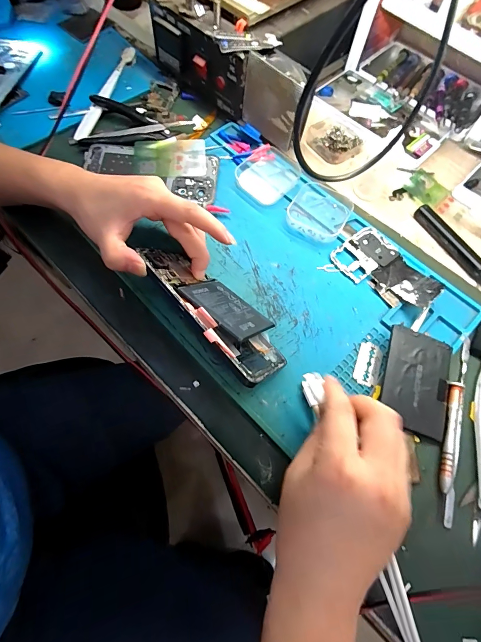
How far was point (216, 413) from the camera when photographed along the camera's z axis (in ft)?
0.986

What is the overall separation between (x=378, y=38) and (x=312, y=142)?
19.4cm

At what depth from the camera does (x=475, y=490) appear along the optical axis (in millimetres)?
283

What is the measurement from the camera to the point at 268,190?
400 mm

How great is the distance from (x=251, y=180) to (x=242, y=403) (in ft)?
0.878

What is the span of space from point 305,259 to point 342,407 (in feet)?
0.601

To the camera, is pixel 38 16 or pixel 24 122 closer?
pixel 24 122

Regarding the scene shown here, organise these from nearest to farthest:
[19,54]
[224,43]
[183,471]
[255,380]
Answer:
[255,380] → [224,43] → [19,54] → [183,471]

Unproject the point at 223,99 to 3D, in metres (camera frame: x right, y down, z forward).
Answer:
(-0.023, -0.287, 0.432)

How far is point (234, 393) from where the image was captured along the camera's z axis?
303 mm

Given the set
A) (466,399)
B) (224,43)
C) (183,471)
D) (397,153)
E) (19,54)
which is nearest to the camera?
(466,399)

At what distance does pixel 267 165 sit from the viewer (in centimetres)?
41.4

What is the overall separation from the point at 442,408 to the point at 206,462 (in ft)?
2.585

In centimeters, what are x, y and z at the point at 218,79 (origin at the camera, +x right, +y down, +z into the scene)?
(-2.8, -29.8, 41.2)

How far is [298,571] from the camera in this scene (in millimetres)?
204

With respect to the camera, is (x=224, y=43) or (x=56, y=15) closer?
(x=224, y=43)

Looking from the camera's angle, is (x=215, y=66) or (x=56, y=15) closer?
(x=215, y=66)

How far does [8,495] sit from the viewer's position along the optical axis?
0.388 meters

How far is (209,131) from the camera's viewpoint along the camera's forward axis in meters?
0.442

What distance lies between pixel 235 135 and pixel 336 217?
6.93 inches

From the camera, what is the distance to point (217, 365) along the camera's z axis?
0.314m

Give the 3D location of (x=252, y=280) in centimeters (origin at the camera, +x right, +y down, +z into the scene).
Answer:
(1.2, -4.2, 35.2)

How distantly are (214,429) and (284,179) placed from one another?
29.9 centimetres
